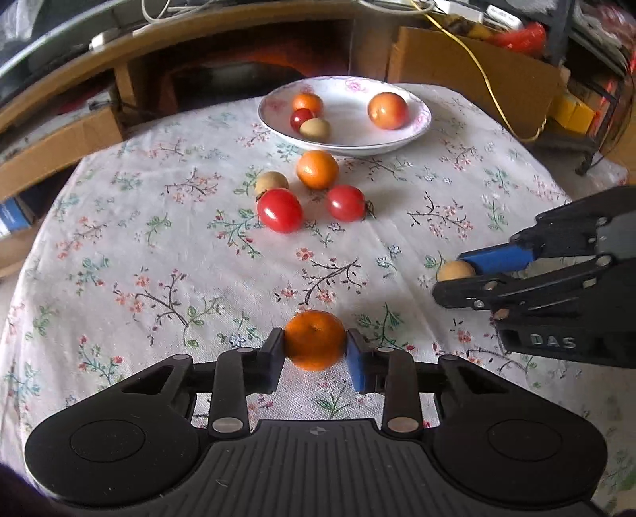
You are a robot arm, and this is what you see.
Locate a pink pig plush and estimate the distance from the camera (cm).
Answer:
No pink pig plush in view, so I can't say.
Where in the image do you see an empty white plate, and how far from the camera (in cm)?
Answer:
I can't see the empty white plate here.
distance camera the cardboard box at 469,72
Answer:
37.1 cm
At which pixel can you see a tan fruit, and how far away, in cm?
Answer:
271,182, 22.0 cm
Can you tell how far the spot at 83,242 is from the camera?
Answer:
20.3 cm
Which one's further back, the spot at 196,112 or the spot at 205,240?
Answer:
the spot at 196,112
